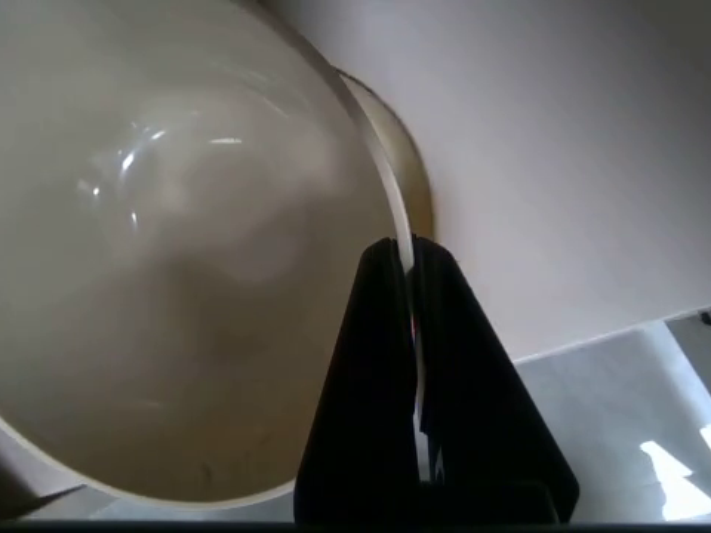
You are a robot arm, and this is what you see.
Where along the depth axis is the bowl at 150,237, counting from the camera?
19.9 cm
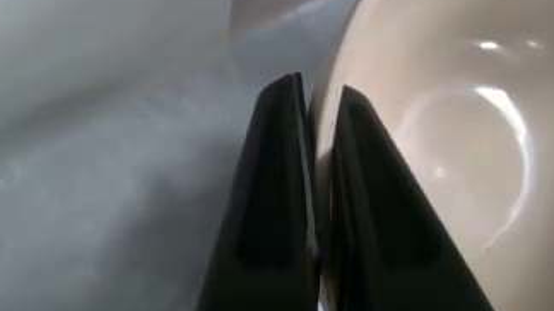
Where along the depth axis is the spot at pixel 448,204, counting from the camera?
17.9 cm
